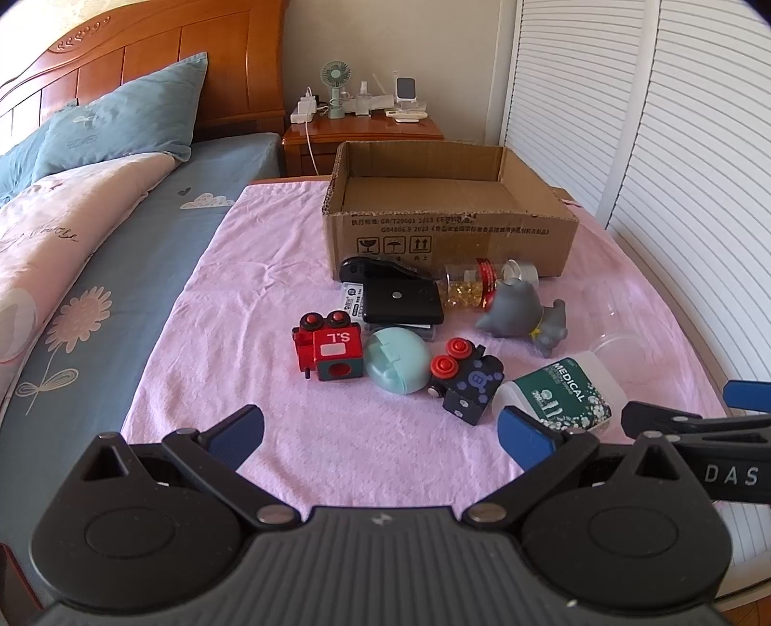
Width-wise, the red toy car at 327,344 comes in at 5.1 centimetres.
From the cardboard box at 451,216 to the wooden nightstand at 327,133 it is 80.0 centimetres.
The pink cloth at 343,442 appears at a camera distance of 23.7 centimetres.
